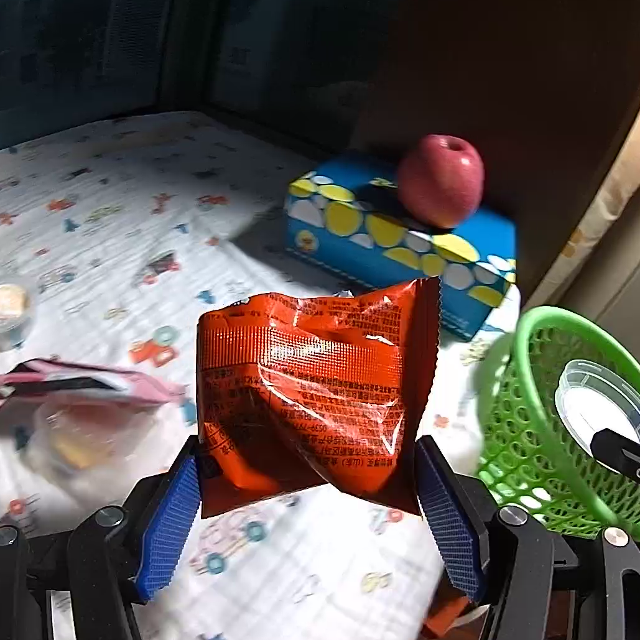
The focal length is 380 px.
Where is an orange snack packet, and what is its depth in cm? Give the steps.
Position in the image: (313, 392)
Endpoints: (197, 399), (428, 395)
Size in pixels = √((428 − 197)² + (399 − 395)²) = 231 px
Actual size ≈ 7.0 cm
Depth = focal length × actual size / size in pixels = 380 × 7.0 / 231 = 11.5 cm
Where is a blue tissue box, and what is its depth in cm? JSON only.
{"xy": [347, 220], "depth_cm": 33.3}
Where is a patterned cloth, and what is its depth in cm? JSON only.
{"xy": [289, 616], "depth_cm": 17.5}
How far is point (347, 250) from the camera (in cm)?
36.1
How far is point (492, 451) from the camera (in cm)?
31.0
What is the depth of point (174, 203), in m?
0.428
